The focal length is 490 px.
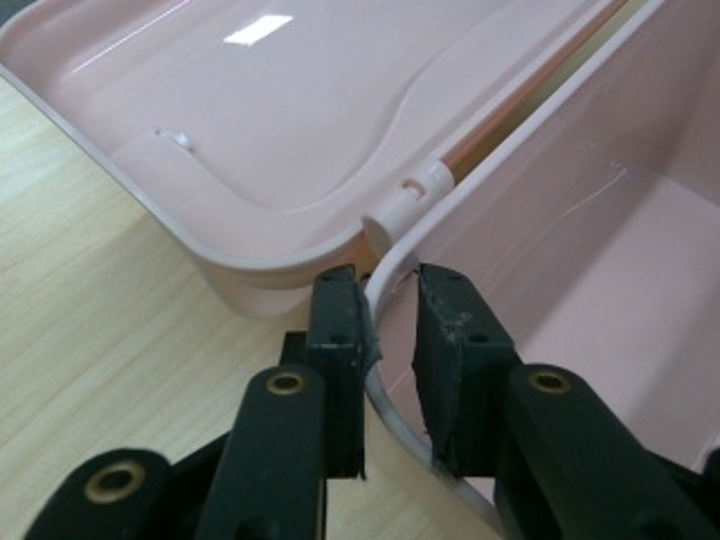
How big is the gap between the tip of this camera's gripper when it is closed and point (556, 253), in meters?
0.153

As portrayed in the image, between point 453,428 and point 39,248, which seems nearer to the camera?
point 453,428

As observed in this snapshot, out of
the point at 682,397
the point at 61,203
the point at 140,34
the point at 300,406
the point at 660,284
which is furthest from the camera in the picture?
the point at 61,203

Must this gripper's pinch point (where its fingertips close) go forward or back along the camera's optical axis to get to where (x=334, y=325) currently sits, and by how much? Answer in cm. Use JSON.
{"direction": "back", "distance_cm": 3.4}

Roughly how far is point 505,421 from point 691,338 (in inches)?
7.75

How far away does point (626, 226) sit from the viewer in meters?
0.246

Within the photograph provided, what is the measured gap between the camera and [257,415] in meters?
0.063

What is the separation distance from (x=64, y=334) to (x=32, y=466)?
0.058 m

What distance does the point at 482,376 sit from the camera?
7.4 cm

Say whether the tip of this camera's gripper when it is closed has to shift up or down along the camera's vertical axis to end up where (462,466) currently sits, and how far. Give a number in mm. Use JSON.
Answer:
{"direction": "down", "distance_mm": 23}

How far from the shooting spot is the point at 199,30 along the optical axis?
191mm

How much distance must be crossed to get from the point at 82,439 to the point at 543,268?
0.219 meters

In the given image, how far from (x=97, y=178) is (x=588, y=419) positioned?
0.896 ft

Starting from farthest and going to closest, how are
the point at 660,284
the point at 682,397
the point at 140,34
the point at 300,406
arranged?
the point at 660,284, the point at 682,397, the point at 140,34, the point at 300,406

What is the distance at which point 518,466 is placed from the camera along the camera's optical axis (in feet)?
0.221

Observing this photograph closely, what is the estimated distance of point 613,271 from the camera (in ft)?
0.771

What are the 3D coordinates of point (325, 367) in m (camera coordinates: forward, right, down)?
(0.075, -0.005, 0.015)

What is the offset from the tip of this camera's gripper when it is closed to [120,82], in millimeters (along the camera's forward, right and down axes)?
(63, -95, -77)

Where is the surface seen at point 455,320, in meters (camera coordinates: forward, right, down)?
(0.080, 0.016, 0.008)

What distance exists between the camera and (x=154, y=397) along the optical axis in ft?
0.689

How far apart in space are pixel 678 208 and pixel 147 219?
0.892 ft

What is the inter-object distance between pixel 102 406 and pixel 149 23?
0.526 feet

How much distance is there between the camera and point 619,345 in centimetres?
21.9

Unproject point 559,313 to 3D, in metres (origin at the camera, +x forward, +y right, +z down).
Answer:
(0.225, 0.091, 0.020)

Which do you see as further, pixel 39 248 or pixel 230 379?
pixel 39 248

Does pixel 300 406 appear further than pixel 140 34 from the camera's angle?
No

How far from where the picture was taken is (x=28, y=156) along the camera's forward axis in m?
0.270
